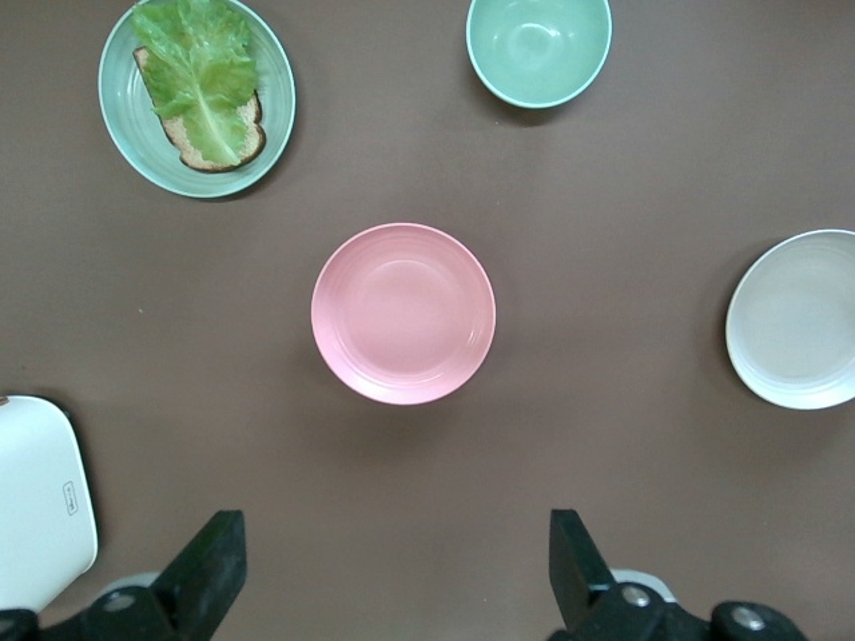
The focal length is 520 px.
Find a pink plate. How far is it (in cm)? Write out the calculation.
Pixel: (402, 301)
Edge pixels: (311, 313), (494, 313)
Size in the image = 494 − 311 = 183 px
Real size ≈ 19.7 cm
Distance from the camera = focal length × real size / size in the image = 520 × 19.7 / 183 = 56.0 cm
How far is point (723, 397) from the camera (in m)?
0.589
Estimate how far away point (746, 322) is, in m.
0.563
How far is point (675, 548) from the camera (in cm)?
62.5
